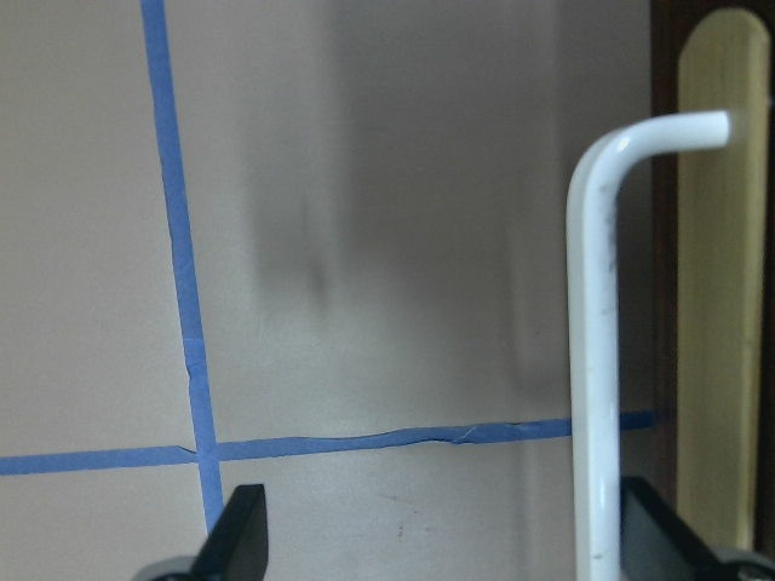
(1) how far to strafe and how far to raise or lower to aim at the white handle at 598,338
(Unit: inches) Reply in plain English.
Solution: Aligning the claw with the white handle at 598,338 in the gripper's own frame takes 1.6 inches right and 1.9 inches up.
